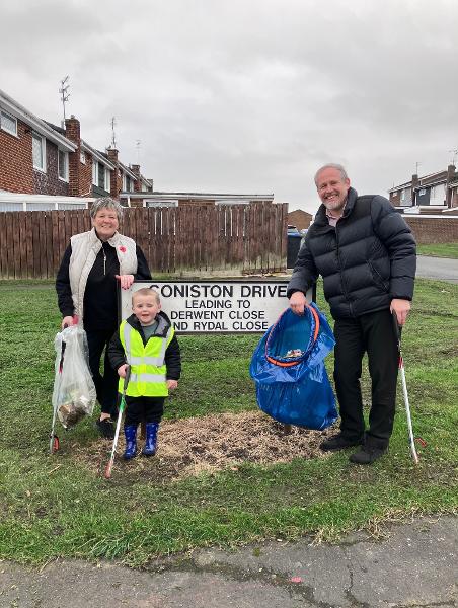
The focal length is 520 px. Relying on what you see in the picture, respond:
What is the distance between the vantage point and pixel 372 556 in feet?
8.25

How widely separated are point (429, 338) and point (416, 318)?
1.53 metres

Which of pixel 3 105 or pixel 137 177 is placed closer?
pixel 3 105

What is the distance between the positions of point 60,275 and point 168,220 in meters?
10.1

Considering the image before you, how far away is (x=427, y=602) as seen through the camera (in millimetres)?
2207

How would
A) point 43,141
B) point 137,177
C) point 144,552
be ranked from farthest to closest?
point 137,177 → point 43,141 → point 144,552

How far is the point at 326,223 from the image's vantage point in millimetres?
3516

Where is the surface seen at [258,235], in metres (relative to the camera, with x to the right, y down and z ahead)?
(0.82, -1.87, 14.13)

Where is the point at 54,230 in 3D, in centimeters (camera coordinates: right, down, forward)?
(-461, -194, 1363)

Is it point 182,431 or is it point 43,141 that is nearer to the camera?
point 182,431

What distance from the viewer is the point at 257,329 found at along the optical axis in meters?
4.25

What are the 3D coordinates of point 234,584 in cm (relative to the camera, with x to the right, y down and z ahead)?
(2, 125, 231)

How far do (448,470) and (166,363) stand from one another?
6.48 feet

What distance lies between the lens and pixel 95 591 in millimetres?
2273

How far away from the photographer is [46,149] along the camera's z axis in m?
20.0

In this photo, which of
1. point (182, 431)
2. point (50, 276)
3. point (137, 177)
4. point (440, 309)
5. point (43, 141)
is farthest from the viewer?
point (137, 177)

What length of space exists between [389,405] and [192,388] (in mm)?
2211

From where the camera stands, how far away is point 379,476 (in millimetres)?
3225

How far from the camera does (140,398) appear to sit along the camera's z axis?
3559 millimetres

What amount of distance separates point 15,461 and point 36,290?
907 centimetres

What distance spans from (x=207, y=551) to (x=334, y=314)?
1750mm

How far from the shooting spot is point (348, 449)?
3.63 m

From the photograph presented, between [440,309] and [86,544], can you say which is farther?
[440,309]
